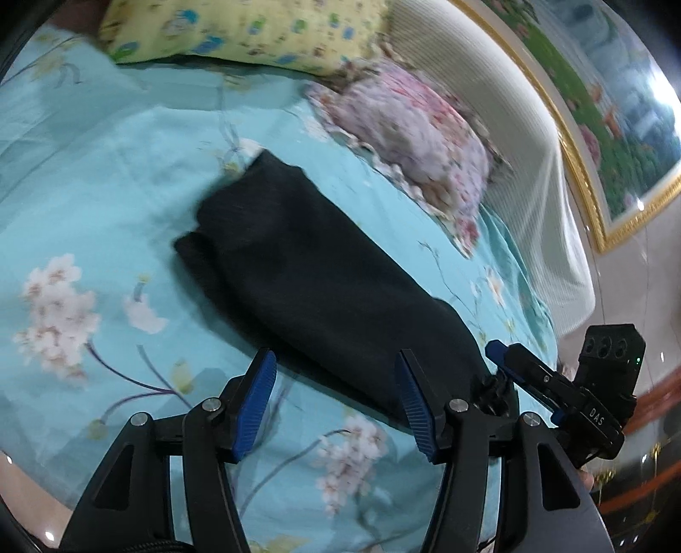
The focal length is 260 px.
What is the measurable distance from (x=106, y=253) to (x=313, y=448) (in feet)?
0.53

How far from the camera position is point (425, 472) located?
0.19m

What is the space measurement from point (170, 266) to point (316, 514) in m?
0.17

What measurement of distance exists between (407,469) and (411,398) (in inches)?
5.56

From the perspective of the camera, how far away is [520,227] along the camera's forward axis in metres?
0.61

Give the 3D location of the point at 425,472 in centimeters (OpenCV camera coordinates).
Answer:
(8.2, 16.0, 19.1)

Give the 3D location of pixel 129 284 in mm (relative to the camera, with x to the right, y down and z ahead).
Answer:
(-105, -5, 108)

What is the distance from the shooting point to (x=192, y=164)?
15.9 cm

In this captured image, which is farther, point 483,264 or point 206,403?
point 483,264

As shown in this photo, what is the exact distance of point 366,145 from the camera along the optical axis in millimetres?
375

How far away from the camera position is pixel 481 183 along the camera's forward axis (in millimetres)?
490

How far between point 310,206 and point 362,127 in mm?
292

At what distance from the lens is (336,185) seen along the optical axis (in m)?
0.29

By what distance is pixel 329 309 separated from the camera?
175 mm

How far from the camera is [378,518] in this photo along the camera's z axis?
0.469 feet

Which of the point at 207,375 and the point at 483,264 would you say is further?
the point at 483,264

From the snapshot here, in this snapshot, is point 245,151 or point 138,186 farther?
point 245,151

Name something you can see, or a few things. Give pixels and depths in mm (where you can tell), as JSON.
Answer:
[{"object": "white headboard", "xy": [511, 141], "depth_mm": 447}, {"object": "black pants", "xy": [315, 277], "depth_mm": 177}, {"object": "turquoise flowered bed sheet", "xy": [85, 179]}]
